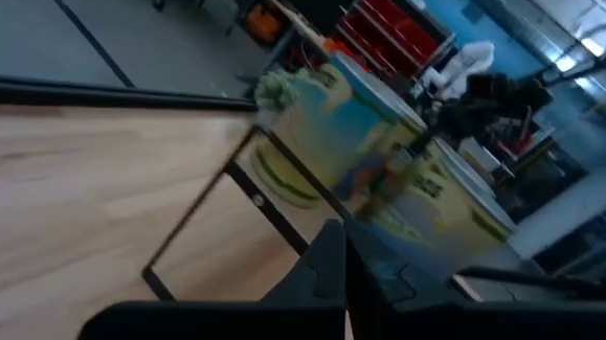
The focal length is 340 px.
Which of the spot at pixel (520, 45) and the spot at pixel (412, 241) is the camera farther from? The spot at pixel (520, 45).
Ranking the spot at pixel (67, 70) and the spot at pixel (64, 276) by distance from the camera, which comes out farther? The spot at pixel (67, 70).
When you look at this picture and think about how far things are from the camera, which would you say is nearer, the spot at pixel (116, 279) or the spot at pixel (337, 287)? The spot at pixel (337, 287).
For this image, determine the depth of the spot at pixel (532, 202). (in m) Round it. 3.93 metres.
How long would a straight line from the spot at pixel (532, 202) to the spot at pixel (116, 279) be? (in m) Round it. 4.68 metres.
